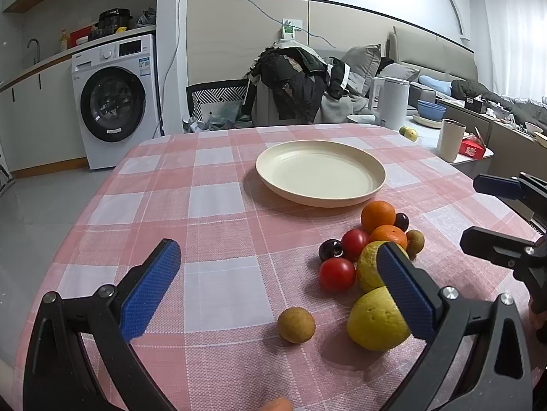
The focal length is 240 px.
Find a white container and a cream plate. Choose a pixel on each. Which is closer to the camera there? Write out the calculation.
White container: pixel (391, 110), depth ≈ 90.6 cm
Cream plate: pixel (323, 174), depth ≈ 36.8 cm
Depths: 36.8 < 90.6
Answer: cream plate
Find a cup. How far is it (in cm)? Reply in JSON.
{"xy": [452, 130], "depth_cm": 60.3}
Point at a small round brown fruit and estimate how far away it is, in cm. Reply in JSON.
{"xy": [296, 322], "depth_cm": 13.7}
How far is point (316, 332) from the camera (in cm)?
14.9
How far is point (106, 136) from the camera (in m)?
1.182
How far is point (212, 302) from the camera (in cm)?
17.2
